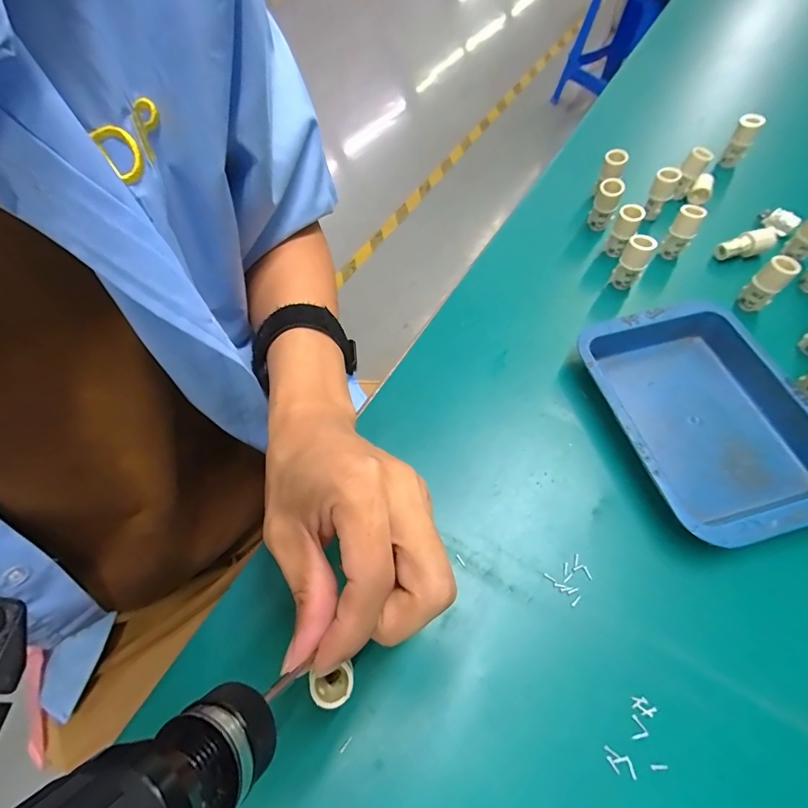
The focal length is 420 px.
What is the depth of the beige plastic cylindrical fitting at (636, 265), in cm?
33.4
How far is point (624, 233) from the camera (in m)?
0.349
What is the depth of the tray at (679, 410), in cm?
27.7
